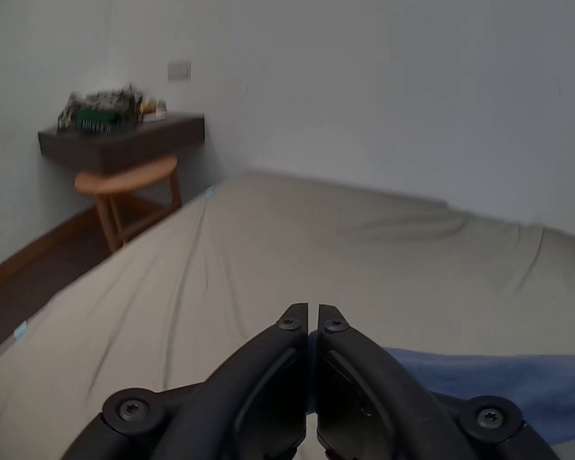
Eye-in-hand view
camera range gap pixel (205, 227) over pixel (291, 349): 0.692 m
